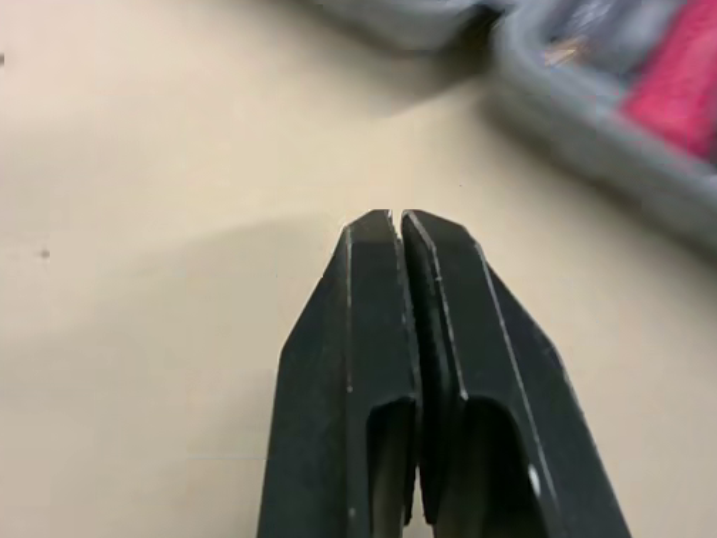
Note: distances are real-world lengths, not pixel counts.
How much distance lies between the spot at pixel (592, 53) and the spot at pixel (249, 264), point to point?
I get 103 millimetres.
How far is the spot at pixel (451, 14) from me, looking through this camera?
Maybe 137 millimetres.
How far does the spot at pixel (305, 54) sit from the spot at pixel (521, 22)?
roughly 56 millimetres
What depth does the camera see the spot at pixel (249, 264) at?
It's roughly 125 millimetres from the lens.
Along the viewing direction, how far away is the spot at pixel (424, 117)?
142 millimetres from the camera.
